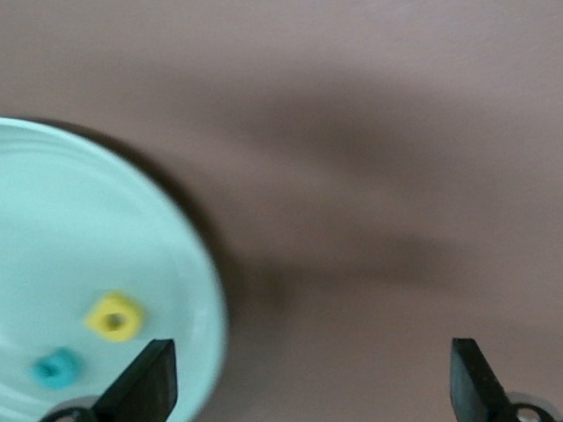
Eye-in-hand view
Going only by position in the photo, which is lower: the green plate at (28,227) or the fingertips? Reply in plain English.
In the photo, the fingertips appear lower than the green plate at (28,227).
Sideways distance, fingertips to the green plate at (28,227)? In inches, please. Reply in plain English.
Centering the tool tip on the green plate at (28,227) calls for a sideways translation of 6.1 inches to the left.
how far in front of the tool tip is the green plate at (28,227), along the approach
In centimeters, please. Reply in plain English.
The fingertips would come level with the green plate at (28,227) after a forward move of 7.9 centimeters.
